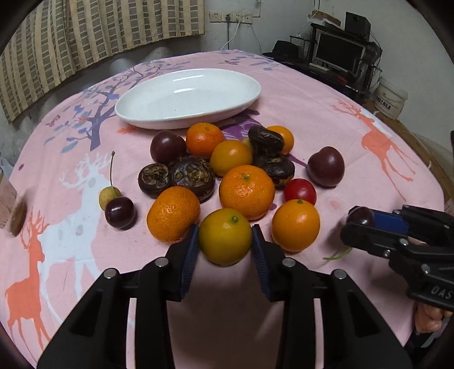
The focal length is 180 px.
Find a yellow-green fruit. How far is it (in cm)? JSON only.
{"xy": [111, 192], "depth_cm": 14.2}
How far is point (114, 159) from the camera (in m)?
0.194
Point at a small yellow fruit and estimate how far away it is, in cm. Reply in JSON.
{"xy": [224, 232], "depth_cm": 10.1}
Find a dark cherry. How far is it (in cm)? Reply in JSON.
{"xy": [325, 165], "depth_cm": 14.8}
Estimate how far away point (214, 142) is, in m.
0.172
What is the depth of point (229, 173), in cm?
13.6
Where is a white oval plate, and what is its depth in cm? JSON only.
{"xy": [180, 99], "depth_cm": 28.8}
